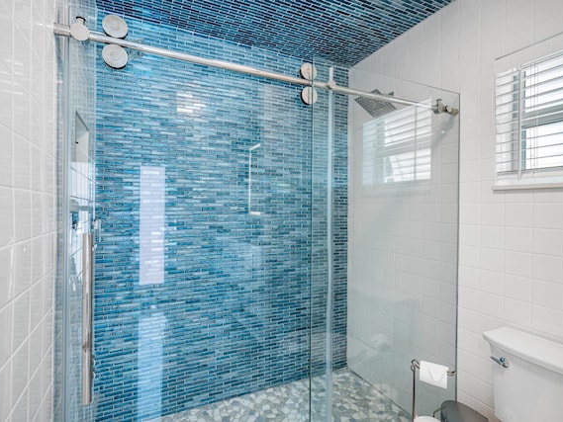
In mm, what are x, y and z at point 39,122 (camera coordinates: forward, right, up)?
(757, -606, 222)

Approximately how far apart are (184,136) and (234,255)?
0.75m

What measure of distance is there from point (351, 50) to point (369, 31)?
0.26 meters

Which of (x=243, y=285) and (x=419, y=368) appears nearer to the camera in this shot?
(x=419, y=368)

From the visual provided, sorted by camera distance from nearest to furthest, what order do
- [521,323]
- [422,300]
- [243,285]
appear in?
[521,323], [422,300], [243,285]

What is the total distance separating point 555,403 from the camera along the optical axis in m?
1.05

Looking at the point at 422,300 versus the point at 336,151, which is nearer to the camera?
the point at 336,151

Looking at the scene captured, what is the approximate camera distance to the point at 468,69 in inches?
60.6

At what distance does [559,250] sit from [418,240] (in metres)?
0.52

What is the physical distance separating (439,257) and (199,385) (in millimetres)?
1510

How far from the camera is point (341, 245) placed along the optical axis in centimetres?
137

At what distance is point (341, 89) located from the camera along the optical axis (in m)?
1.33

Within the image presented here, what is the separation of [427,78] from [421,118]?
1.21ft

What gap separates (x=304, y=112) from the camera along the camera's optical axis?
6.61 ft

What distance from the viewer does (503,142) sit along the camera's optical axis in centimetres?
139

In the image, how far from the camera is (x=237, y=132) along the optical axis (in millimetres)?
1855

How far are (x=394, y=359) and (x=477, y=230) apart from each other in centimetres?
74

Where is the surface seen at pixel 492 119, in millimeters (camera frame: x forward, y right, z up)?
(1435, 970, 424)

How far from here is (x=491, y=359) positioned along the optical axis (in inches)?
51.9

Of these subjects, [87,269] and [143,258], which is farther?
[143,258]

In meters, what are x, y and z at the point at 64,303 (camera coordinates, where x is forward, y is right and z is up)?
(0.99, -0.71, -0.30)

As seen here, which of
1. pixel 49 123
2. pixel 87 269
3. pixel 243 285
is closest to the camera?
pixel 49 123

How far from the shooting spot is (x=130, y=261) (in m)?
1.63
